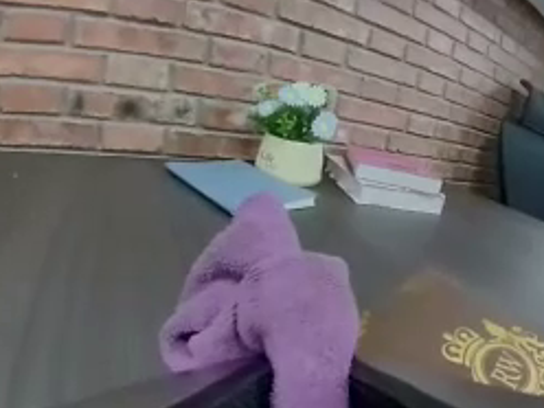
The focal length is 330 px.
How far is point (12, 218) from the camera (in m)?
0.270
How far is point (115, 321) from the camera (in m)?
0.186
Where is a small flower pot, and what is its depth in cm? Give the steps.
Pixel: (295, 163)
Edge pixels: (257, 155), (322, 167)
Size in the image = √((322 - 257)² + (167 - 155)²) = 66 px
True size ≈ 11.8 cm
Distance from the camera = focal length × true size / size in the image = 330 × 11.8 / 66 = 59.0 cm
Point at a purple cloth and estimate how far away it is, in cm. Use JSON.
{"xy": [255, 295], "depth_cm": 9.8}
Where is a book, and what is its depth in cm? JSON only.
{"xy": [227, 183], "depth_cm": 48.0}
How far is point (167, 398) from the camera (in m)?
0.141
